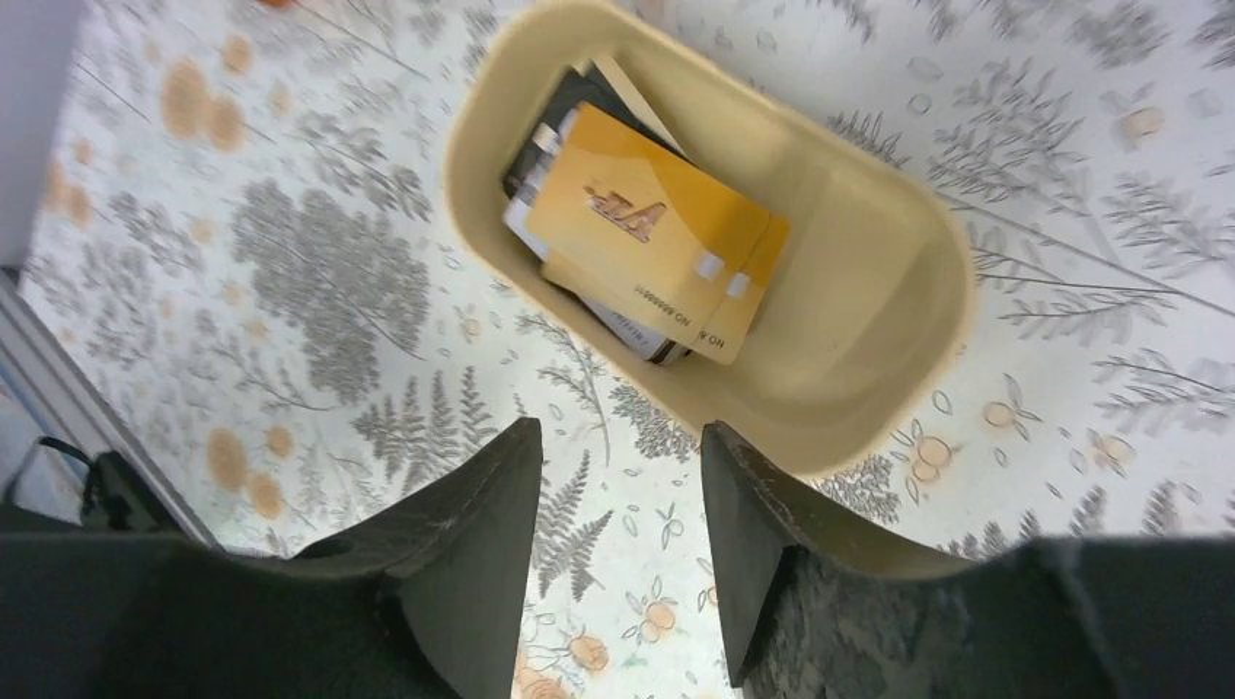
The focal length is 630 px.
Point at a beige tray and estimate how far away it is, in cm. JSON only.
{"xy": [859, 328], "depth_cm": 22.0}
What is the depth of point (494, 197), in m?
0.258
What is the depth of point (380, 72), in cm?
30.7
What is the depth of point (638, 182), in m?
0.229
